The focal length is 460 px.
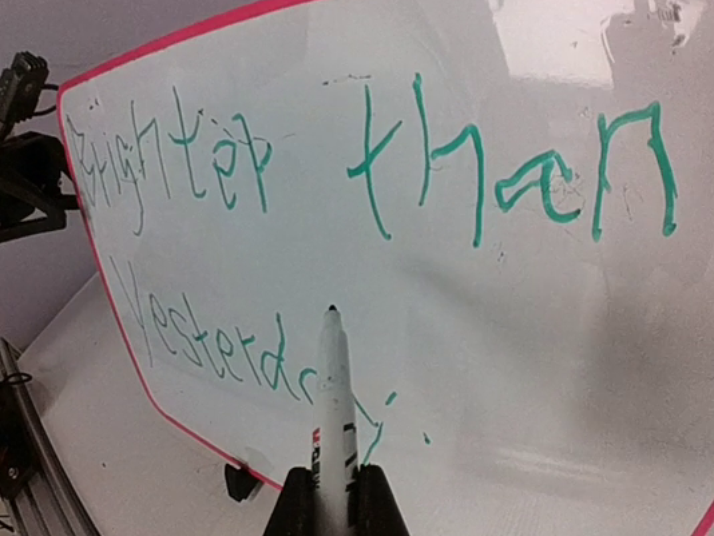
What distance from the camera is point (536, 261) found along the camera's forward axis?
0.13 m

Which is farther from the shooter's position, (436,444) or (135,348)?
(135,348)

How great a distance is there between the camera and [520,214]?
0.13m

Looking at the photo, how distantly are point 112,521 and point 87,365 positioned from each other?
0.23 metres

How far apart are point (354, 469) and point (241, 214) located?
0.14 meters

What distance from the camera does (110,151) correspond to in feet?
0.83

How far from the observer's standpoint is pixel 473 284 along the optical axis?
148mm

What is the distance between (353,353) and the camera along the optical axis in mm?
197

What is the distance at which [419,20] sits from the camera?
0.396 ft

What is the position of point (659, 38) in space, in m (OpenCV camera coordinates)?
(0.076, -0.056, 0.088)

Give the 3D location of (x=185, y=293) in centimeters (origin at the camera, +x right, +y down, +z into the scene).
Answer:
(-10.3, 1.6, 26.3)

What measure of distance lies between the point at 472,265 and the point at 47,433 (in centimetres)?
54.6

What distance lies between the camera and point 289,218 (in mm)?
184

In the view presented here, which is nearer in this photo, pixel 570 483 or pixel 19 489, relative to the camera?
pixel 570 483

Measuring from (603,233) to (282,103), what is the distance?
11.8 centimetres

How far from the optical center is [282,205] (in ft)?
0.60

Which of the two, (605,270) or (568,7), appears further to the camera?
(605,270)

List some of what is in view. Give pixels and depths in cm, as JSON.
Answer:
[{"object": "white marker", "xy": [337, 397], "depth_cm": 10.4}]
